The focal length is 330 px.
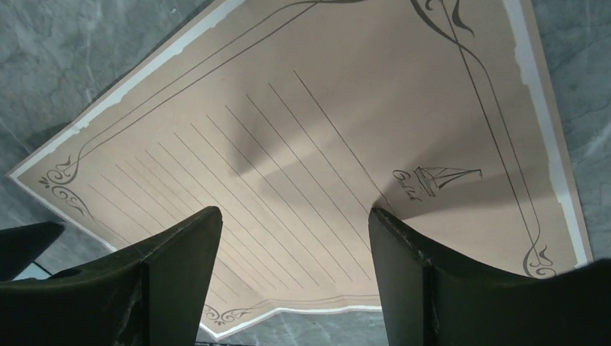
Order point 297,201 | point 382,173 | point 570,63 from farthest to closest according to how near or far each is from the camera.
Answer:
point 297,201, point 382,173, point 570,63

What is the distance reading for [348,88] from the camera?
113 mm

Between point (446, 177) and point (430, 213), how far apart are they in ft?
0.07

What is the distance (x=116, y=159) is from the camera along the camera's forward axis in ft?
0.60

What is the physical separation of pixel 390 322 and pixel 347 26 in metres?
0.10

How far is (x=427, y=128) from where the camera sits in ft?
0.38

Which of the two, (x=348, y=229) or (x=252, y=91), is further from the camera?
(x=348, y=229)

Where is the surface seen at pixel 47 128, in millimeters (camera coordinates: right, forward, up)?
(-142, 181, 24)

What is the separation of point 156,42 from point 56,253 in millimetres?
300

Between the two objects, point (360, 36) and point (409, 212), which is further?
point (409, 212)

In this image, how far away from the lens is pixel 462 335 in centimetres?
6.2

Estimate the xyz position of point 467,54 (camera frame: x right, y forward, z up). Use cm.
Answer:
(4.7, 9.4, 3.4)

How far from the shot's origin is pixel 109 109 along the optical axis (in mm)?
155

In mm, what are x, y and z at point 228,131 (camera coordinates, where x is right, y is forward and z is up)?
(-33, 143, 18)

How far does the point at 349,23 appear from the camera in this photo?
0.10 m

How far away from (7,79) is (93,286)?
16.0 centimetres

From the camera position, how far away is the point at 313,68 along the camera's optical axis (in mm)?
111

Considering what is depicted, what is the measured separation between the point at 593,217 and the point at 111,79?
0.652ft

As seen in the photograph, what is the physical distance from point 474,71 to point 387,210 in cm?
7.0

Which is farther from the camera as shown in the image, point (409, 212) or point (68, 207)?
point (68, 207)

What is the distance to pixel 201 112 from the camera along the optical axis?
5.49 inches

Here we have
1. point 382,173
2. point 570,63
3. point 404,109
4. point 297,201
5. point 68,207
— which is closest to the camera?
point 570,63

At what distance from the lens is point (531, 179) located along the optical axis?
0.12m
